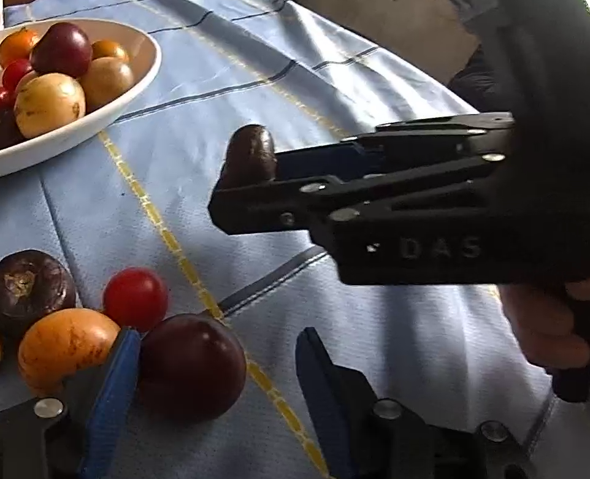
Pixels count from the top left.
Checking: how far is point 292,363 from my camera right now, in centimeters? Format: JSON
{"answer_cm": 15}
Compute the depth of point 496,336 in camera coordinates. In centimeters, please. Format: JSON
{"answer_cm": 19}
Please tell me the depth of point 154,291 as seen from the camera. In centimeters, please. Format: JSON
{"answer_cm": 14}
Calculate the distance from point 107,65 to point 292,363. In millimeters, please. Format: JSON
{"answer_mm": 207}
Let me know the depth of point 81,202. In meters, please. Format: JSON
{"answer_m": 0.18}
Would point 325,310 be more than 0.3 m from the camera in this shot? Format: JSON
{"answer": false}
